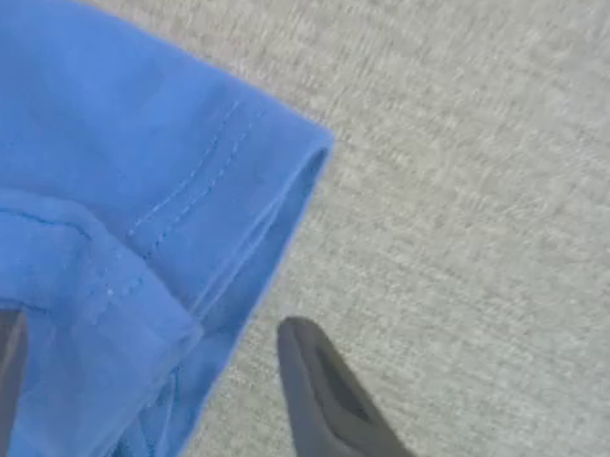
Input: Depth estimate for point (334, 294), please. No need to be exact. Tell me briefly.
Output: Roughly 14cm from the viewpoint.
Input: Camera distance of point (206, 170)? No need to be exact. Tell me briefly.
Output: 12cm, roughly.
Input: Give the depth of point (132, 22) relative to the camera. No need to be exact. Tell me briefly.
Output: About 13cm.
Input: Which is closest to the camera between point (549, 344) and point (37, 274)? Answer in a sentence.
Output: It looks like point (37, 274) is nearer.
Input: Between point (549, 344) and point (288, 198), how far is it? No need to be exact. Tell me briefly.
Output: Straight line: 6cm.
